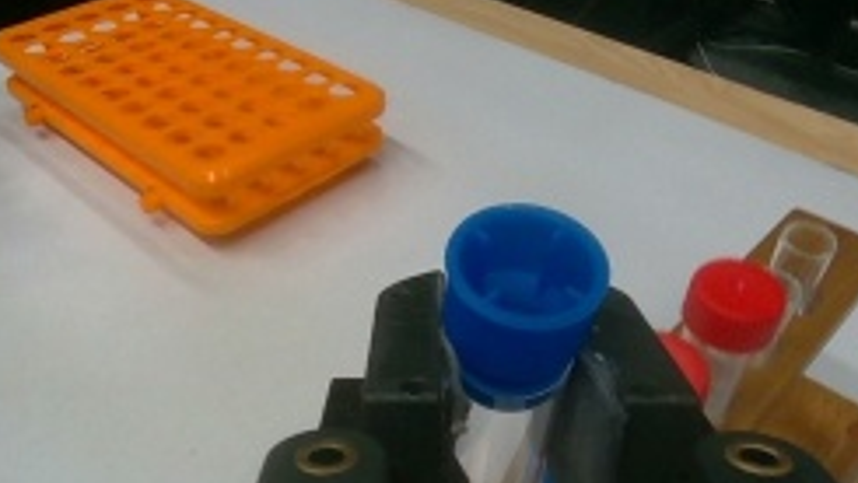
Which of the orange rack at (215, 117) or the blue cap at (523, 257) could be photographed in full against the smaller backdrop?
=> The blue cap
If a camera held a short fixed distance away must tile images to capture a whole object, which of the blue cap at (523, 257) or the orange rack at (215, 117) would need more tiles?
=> The orange rack
